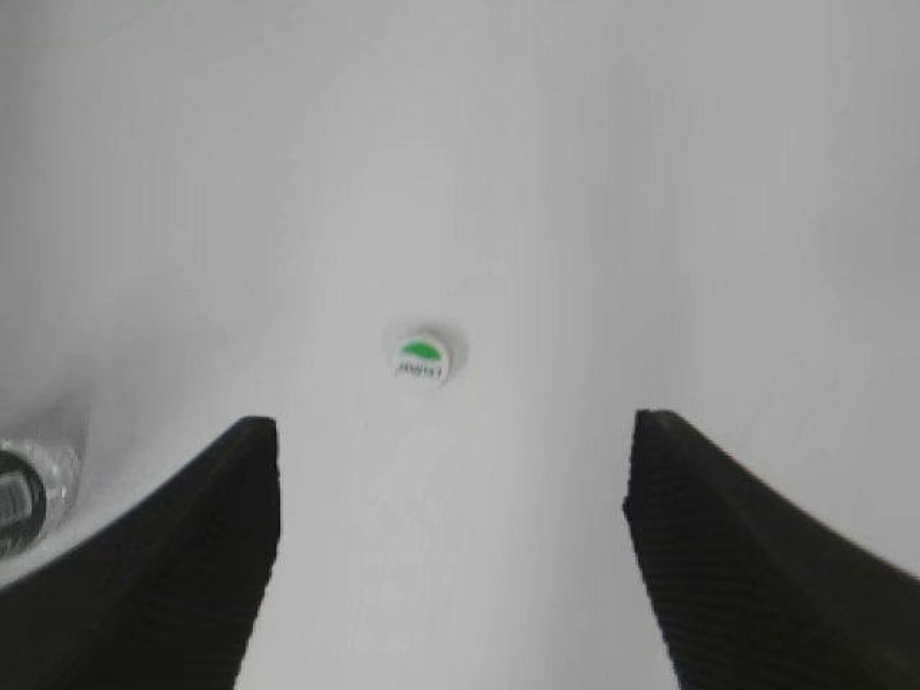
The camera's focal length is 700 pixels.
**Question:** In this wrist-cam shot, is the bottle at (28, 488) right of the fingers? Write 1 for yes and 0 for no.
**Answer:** 0

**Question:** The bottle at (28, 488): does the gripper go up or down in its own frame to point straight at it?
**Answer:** down

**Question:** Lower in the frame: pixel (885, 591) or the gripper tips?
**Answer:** pixel (885, 591)

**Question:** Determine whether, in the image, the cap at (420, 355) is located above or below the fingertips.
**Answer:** above

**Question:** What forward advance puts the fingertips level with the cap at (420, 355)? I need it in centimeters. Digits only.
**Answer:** 21.9

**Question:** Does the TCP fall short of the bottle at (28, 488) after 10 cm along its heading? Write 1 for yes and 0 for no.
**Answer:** 1

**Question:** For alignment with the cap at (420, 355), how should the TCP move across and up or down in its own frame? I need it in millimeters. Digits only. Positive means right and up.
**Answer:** [-15, -92]

